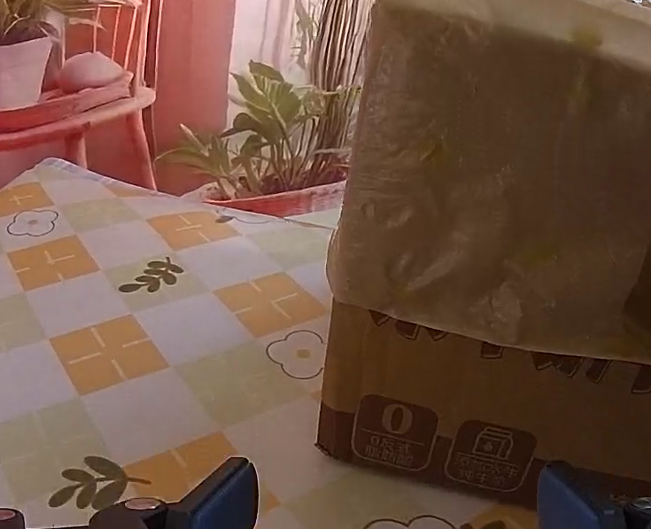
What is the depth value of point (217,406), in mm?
341
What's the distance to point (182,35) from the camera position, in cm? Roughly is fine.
84
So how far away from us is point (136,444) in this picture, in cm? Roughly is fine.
31
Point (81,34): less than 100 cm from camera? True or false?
true
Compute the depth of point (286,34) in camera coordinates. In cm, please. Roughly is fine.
93
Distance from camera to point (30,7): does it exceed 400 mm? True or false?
true
